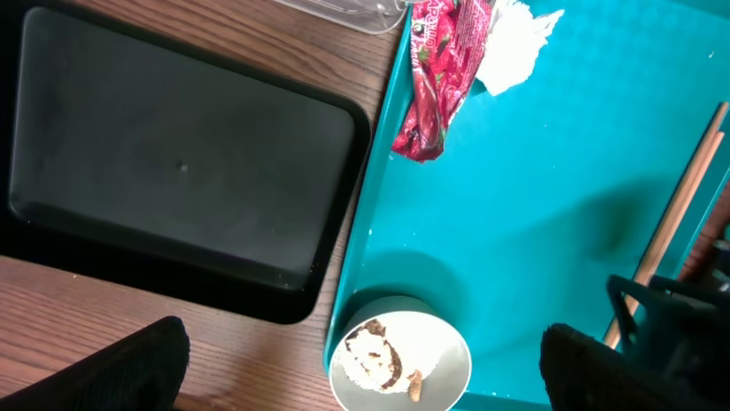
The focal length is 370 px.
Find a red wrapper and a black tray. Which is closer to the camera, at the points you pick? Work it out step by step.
Red wrapper: at (449, 24), depth ≈ 25.4 cm
Black tray: at (180, 166), depth ≈ 29.8 cm
Compare the depths: 25.4 < 29.8
Closer: red wrapper
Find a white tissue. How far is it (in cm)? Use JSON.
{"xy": [520, 32], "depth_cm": 25.1}
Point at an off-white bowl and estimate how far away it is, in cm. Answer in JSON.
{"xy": [447, 381], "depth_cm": 34.0}
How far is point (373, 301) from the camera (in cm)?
34.3
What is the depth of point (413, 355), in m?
0.346
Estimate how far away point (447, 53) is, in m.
0.260
